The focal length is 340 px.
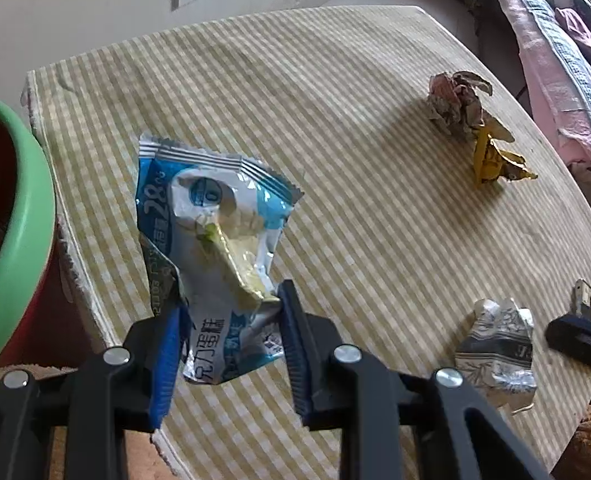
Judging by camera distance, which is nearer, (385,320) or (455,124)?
(385,320)

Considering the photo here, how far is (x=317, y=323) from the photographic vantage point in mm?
98

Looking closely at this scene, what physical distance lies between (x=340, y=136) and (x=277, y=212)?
14.2 cm

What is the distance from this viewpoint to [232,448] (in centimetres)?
15.1

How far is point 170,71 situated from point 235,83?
5.4 cm

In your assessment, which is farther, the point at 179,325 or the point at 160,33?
the point at 160,33

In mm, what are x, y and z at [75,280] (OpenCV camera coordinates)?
(-118, 25, 159)

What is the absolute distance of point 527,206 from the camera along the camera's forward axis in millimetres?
291

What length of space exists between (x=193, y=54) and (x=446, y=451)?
304mm

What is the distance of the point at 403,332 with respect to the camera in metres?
0.203

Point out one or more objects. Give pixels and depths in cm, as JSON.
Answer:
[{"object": "blue wrapper", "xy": [216, 234], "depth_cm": 11.2}]

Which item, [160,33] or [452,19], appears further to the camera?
[452,19]

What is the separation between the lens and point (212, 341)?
0.109m

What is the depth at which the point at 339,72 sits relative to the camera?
0.947ft

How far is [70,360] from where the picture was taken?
151 mm

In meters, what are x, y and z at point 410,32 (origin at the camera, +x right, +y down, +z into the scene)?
(0.161, -0.259, 0.368)

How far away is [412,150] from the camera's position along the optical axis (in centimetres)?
26.9

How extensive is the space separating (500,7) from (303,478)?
231.9cm
